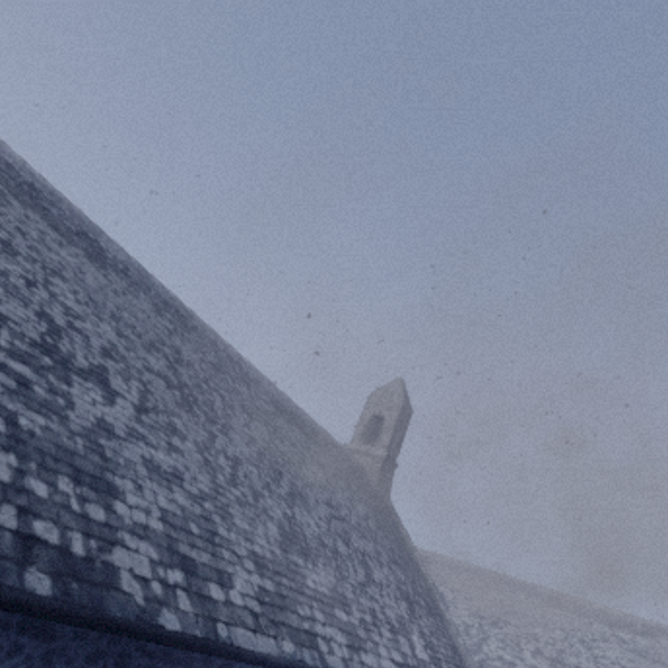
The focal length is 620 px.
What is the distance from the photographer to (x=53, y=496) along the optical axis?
7.32 meters

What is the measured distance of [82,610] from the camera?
21.7ft

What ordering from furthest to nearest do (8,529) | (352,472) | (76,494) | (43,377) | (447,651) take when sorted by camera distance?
(352,472), (447,651), (43,377), (76,494), (8,529)

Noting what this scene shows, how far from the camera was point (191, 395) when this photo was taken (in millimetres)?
13019

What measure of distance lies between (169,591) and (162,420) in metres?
3.45

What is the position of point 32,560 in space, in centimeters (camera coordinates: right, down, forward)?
(-299, 226, 646)

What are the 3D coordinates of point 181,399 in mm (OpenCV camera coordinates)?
(-2939, 1276, 12420)

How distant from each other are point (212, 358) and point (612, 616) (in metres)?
27.7

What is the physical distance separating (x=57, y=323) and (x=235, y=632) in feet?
17.6

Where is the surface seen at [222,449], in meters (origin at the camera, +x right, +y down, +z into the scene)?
(-2.18, 2.30, 12.59)

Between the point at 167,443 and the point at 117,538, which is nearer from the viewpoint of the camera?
the point at 117,538

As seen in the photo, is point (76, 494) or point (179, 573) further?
point (179, 573)

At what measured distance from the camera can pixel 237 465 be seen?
12.8 meters

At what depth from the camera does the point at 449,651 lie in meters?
19.3

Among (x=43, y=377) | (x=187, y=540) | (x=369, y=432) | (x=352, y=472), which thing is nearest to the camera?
(x=43, y=377)

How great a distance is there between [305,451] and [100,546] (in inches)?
428

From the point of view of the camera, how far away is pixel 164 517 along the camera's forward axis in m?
9.13

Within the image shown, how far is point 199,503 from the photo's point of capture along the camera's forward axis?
10.3 m

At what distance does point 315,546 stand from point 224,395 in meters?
4.06

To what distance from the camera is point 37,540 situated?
670 centimetres

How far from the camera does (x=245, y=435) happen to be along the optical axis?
14.4 metres

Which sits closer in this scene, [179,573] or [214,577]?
[179,573]

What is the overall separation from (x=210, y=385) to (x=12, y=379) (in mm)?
6635
